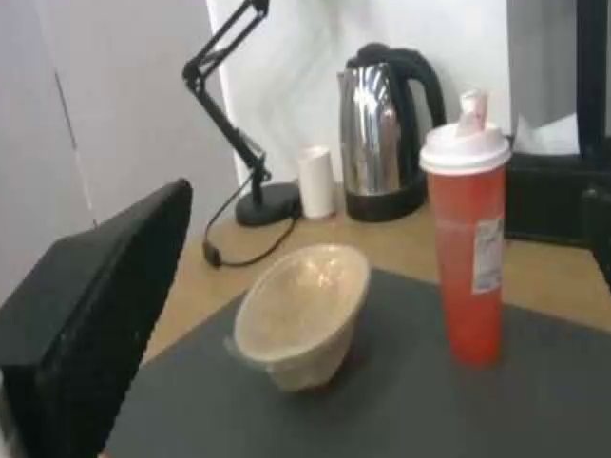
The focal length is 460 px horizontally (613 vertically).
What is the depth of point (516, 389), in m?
0.47
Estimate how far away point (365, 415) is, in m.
0.47
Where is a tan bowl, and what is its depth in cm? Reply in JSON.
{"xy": [303, 310], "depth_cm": 59.4}
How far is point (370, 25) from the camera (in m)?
0.96
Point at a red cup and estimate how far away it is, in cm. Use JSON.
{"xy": [468, 253], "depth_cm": 45.9}
